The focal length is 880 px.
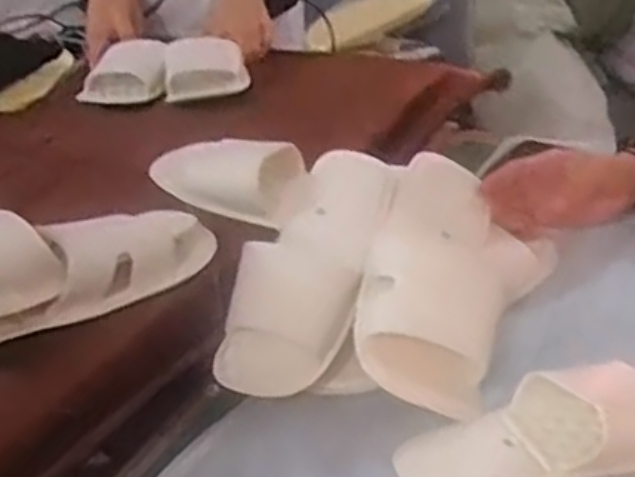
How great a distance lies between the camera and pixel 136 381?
67.1 centimetres

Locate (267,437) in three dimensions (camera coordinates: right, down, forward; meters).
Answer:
(-0.039, 0.154, 0.676)

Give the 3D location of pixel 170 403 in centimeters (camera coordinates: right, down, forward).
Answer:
(-11.7, 13.2, 70.2)

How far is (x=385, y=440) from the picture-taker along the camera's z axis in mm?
660

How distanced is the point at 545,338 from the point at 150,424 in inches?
13.05

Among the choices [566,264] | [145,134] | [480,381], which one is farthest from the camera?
[145,134]

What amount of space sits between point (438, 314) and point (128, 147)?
0.503m

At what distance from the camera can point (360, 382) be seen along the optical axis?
0.708 meters

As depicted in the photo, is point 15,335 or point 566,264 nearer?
point 15,335

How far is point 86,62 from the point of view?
1124 mm

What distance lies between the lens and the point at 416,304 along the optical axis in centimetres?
69.8

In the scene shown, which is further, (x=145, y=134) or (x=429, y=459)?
(x=145, y=134)

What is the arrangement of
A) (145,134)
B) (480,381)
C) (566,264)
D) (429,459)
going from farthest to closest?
(145,134)
(566,264)
(480,381)
(429,459)

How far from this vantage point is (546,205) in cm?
81.2

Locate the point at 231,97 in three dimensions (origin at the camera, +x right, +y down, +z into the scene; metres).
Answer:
(-0.106, -0.174, 1.098)

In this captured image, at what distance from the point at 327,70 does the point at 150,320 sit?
543 mm

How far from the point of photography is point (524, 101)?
1.934 metres

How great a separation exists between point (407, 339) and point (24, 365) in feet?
0.963

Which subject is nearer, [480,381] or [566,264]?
[480,381]

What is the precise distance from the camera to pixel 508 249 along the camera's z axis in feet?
2.667

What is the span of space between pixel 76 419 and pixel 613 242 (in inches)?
20.78

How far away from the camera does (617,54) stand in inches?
104.25

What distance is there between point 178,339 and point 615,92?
2.316 meters
